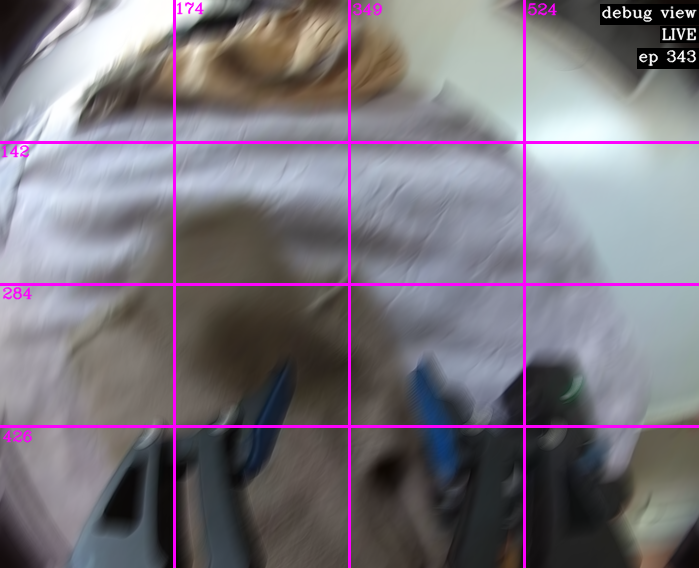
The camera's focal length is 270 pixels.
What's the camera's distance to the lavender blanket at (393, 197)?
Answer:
25.2 centimeters
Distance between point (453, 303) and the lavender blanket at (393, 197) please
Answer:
11.8 centimeters
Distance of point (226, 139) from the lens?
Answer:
24.4 centimeters
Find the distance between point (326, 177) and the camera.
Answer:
24.6 centimeters
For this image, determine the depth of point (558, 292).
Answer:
24.9 centimeters
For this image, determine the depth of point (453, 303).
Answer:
23.2 centimeters
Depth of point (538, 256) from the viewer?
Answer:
25.9 centimeters
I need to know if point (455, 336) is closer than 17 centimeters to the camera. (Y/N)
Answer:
N
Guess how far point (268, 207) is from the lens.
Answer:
22.0 centimeters
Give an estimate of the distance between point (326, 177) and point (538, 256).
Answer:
25.5 centimeters
